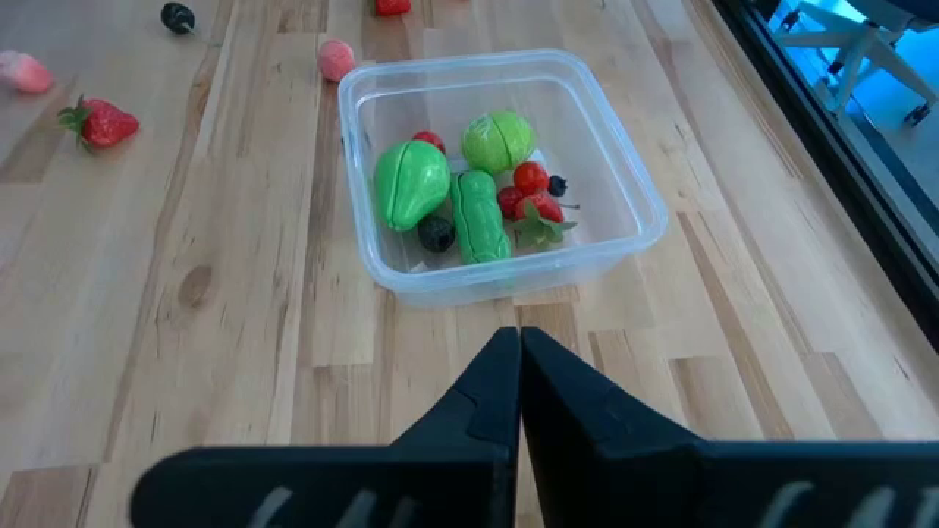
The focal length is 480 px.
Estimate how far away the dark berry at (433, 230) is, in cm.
32.4
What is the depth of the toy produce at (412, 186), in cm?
31.4
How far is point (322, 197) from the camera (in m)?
0.338
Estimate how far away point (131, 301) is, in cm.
28.7
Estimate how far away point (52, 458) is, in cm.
24.1
